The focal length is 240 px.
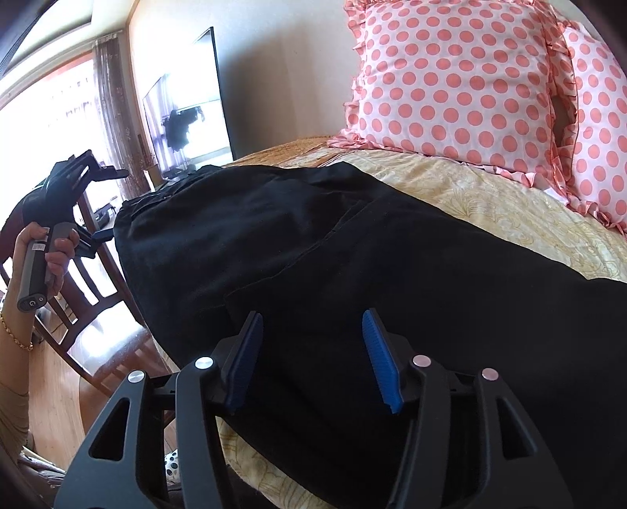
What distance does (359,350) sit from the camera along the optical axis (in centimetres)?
11.1

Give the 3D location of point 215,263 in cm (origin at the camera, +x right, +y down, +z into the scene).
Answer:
(-6.8, 0.5, 16.0)

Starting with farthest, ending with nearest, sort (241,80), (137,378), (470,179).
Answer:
(241,80)
(470,179)
(137,378)

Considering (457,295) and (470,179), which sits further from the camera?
(470,179)

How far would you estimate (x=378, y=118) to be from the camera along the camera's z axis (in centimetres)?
42.2

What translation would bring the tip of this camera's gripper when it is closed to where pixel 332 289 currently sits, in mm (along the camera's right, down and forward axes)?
(10, -17, 9)

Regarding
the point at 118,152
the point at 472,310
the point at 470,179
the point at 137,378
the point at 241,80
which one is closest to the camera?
the point at 137,378

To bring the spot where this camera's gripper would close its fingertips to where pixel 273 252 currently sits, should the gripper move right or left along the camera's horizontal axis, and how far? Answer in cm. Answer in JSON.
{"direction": "left", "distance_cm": 2.8}

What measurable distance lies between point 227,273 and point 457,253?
16.0cm

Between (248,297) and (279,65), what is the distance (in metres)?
0.859

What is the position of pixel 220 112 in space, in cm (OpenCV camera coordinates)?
(-35.4, -55.0, 75.9)

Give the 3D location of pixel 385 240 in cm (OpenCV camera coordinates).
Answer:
(5.1, -1.2, 16.5)

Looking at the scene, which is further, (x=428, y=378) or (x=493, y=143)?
(x=493, y=143)

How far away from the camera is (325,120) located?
67.8 cm

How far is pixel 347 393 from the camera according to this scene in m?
0.095

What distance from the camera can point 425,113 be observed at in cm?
35.0

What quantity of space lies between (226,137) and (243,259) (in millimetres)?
821

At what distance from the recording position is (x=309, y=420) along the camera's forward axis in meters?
0.088

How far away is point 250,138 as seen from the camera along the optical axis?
0.930 meters

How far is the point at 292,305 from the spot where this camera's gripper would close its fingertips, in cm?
1.6

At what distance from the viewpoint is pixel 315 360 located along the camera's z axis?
0.107m

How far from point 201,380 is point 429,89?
0.495 m

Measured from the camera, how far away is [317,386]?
0.320 ft

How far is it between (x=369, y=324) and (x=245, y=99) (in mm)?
1066

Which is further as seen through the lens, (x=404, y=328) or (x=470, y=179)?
(x=470, y=179)

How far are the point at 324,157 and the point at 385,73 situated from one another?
0.750ft

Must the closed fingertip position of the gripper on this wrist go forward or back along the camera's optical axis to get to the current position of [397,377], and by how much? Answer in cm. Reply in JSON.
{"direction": "back", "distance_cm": 6.3}
